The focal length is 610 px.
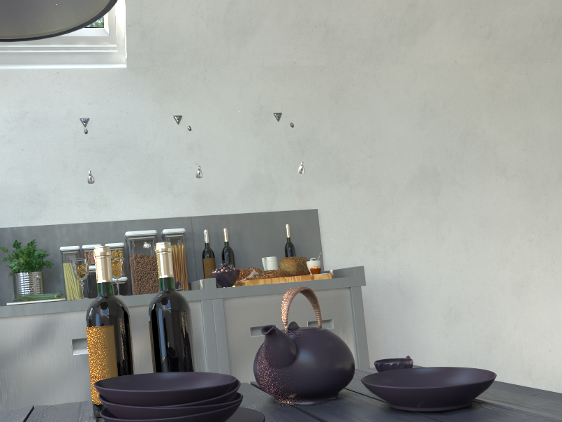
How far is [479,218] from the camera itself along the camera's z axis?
402cm

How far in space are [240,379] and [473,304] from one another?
1750 mm

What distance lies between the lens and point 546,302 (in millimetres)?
4071

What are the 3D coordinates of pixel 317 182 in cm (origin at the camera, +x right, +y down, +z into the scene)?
(22, -17, 374)

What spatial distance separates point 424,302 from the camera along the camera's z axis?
3.82 metres

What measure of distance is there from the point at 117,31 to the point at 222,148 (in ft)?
2.87

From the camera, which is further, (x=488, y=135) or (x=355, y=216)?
(x=488, y=135)

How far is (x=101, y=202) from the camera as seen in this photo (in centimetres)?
335

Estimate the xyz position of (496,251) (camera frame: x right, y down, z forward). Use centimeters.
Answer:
(136, 26, 402)

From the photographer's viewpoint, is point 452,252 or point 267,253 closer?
point 267,253

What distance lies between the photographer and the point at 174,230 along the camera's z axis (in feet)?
10.8

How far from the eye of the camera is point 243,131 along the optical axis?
3.66 m

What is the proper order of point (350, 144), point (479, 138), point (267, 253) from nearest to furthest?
point (267, 253)
point (350, 144)
point (479, 138)

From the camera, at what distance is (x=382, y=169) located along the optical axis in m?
3.88

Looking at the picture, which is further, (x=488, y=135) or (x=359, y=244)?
(x=488, y=135)

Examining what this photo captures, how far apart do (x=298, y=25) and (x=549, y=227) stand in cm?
207

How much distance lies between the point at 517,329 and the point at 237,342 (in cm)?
201

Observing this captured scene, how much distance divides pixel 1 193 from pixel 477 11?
9.88ft

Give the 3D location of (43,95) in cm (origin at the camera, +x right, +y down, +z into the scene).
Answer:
(-131, -65, 335)

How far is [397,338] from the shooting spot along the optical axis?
3.74 metres

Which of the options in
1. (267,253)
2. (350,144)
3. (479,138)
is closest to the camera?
(267,253)

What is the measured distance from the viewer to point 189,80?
361 cm

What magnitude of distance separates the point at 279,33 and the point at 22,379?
7.79 ft
